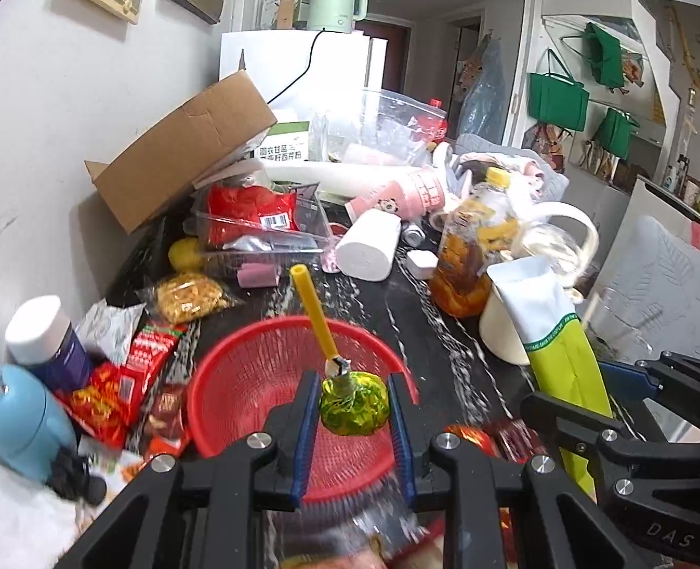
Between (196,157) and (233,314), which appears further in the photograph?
(233,314)

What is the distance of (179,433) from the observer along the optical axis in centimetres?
22.3

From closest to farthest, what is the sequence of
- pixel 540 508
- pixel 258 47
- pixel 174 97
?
pixel 540 508
pixel 174 97
pixel 258 47

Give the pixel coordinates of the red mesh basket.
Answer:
[243,387]

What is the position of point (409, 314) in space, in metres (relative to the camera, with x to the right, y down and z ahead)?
(0.079, 0.039, 0.414)

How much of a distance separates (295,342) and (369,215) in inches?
11.25

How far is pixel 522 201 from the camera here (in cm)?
54.5

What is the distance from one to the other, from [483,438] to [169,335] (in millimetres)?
339

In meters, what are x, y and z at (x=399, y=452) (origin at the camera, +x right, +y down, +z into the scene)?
(0.014, 0.048, 0.081)

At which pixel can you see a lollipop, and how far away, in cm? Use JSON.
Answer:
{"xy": [353, 407], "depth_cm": 10.0}

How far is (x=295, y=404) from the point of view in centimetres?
9.4

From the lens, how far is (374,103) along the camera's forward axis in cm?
54.8

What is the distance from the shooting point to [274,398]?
11.26 inches

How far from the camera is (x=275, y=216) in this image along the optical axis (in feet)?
1.49

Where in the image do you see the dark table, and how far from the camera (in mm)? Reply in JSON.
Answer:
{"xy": [428, 332], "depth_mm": 390}

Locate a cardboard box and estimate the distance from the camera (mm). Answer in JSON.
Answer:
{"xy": [179, 153], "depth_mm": 311}

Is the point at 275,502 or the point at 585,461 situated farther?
the point at 585,461

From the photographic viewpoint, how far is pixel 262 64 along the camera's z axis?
756 mm

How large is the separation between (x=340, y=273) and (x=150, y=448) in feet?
1.15

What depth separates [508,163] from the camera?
0.62m

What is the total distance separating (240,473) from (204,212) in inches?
15.80
